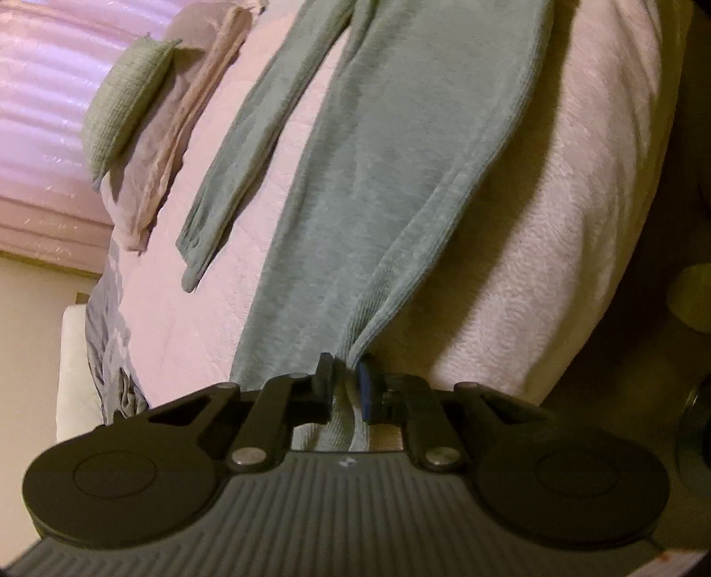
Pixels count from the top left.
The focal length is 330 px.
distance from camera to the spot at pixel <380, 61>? About 21.1 cm.
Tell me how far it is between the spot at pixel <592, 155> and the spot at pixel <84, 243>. About 226.5 cm.
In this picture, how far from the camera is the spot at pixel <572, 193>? About 12.2 cm.
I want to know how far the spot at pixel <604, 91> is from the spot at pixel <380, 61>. About 16.4 cm.
